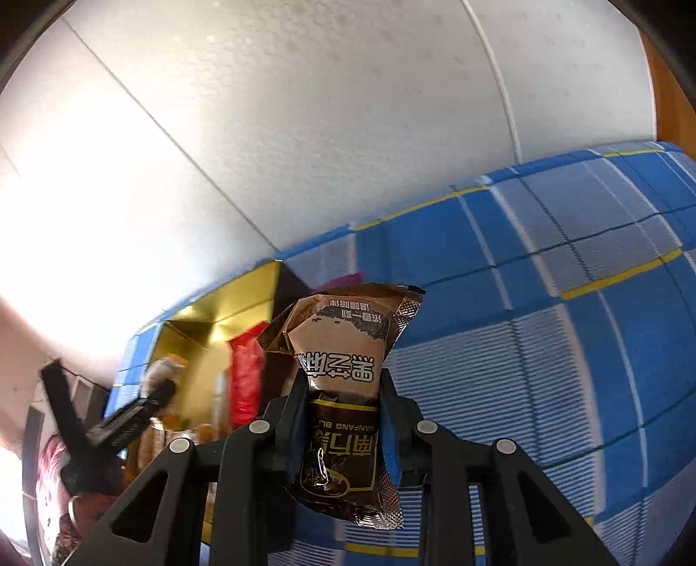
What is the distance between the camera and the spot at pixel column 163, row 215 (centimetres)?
approx. 35.3 cm
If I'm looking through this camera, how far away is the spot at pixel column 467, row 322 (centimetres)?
approx. 18.2 cm
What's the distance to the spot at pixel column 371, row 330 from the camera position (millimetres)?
approx. 110 mm
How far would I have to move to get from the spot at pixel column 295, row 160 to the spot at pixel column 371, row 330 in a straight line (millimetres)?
approx. 278 mm
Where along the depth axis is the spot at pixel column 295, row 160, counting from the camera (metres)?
approx. 0.299 m
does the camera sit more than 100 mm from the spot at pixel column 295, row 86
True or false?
true
